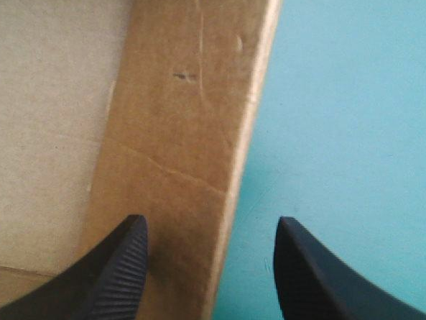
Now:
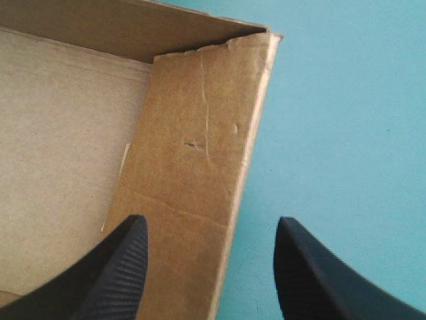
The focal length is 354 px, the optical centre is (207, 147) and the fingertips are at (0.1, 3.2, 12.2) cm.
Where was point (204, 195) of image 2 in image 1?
[197, 147]
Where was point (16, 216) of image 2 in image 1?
out of view
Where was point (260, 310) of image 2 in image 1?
[267, 267]
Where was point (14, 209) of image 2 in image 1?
out of view
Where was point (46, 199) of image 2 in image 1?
out of view
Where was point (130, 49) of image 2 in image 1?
out of view
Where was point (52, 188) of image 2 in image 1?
[5, 138]
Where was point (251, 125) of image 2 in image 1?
[263, 34]
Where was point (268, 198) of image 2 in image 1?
[278, 140]
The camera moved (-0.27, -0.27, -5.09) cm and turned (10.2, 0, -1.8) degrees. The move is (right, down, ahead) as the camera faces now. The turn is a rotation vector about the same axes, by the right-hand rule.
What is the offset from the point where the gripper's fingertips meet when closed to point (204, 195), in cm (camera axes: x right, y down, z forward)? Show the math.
Same point in image 1: (197, 147)
Lens distortion: small, but there's too little parallax to triangulate reliably
Depth ≈ 16.0 cm
Right of the camera = (x - centre x) × depth / focal length = (204 - 207) × 16.0 / 354 = -0.1 cm
Down from the camera = (y - centre y) × depth / focal length = (195 - 147) × 16.0 / 354 = 2.2 cm
From the fingertips = (right, down, depth) - fingertips = (-0.1, 2.2, 16.0) - (0.1, 3.2, 12.2) = (-0.2, -1.0, 3.8) cm
Would the fingertips close on that exact spot? no
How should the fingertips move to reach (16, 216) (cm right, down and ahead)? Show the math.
Same point in image 1: out of view, so can't triangulate
Depth ≈ 24.7 cm
Right of the camera ≈ -13.1 cm
Down from the camera ≈ 4.7 cm
From the fingertips = (right, down, depth) - fingertips = (-13.1, 4.7, 24.7) - (0.1, 3.2, 12.2) = (-13.2, 1.5, 12.5) cm
Would the fingertips close on that exact spot? no
